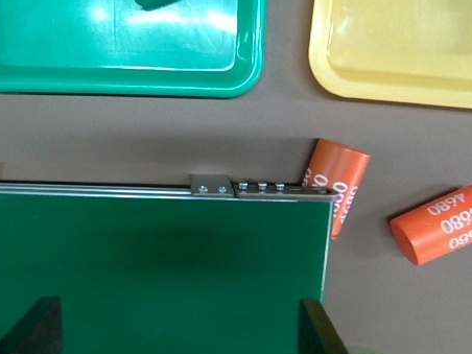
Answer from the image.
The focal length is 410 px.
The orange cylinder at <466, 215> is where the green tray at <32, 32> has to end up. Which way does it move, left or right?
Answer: right
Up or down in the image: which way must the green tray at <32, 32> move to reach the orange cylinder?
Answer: down
